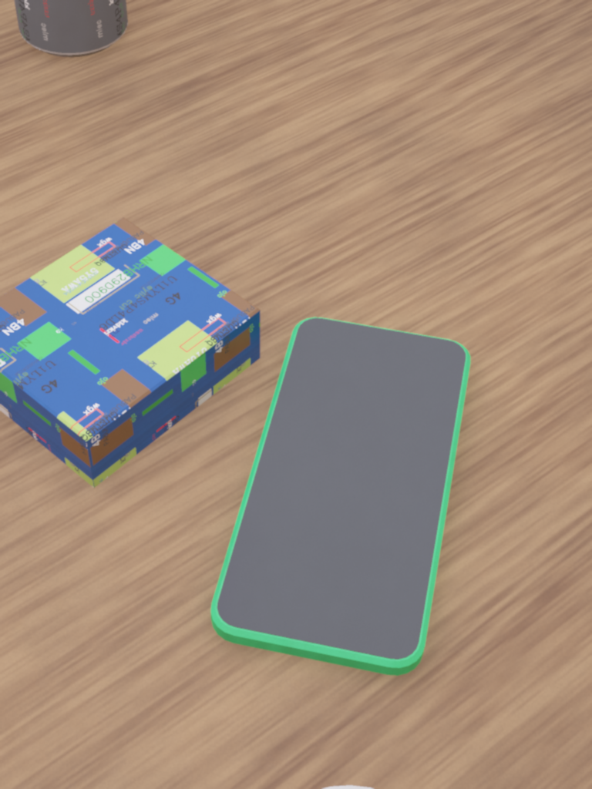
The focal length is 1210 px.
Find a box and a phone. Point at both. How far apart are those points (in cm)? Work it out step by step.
Box: pixel (118, 347), depth ~ 42.4 cm
Phone: pixel (347, 499), depth ~ 40.8 cm
Gap across the image ~ 9.5 cm
Depth gap = 42.4 - 40.8 = 1.6 cm
Total distance = sqrt(gap across the image**2 + depth gap**2) = sqrt(9.5**2 + 1.6**2) = 9.6 cm
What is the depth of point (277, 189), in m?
0.53
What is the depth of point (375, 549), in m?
0.40
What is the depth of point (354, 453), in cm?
42.1
